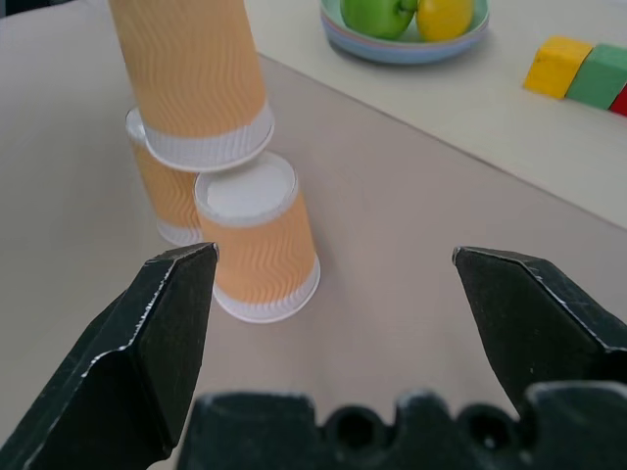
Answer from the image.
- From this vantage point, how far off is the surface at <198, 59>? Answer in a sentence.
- The distance from the camera to the surface at <198, 59> comes out to 0.160 m.
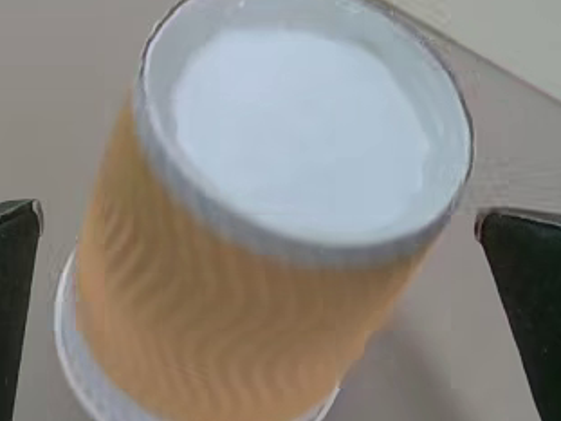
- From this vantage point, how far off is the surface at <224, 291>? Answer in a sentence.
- The distance from the camera to the surface at <224, 291> comes out to 0.105 m.
